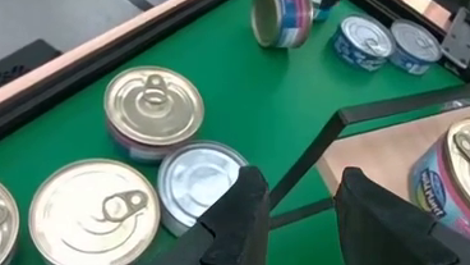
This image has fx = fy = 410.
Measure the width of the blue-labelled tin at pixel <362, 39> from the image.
Best guess: 8.1 cm.
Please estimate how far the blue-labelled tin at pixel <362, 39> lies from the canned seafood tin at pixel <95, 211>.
About 42.5 cm.
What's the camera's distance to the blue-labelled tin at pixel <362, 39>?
That's 58.1 cm.
